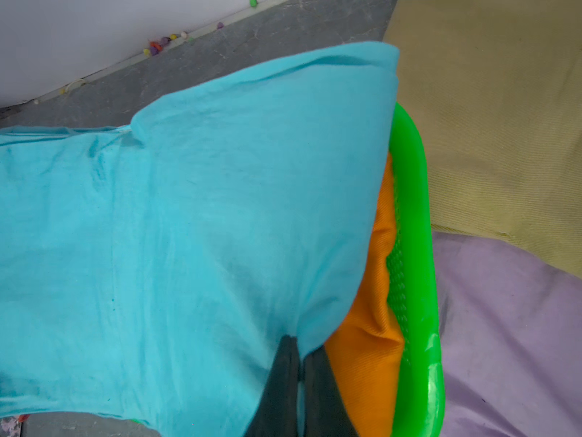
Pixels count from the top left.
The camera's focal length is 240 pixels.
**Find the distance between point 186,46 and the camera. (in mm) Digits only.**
365

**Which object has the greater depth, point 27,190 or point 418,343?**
point 27,190

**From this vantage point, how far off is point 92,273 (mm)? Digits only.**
171

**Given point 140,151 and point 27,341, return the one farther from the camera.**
point 27,341

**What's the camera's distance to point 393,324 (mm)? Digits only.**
167

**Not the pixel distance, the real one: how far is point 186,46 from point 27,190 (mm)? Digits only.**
284

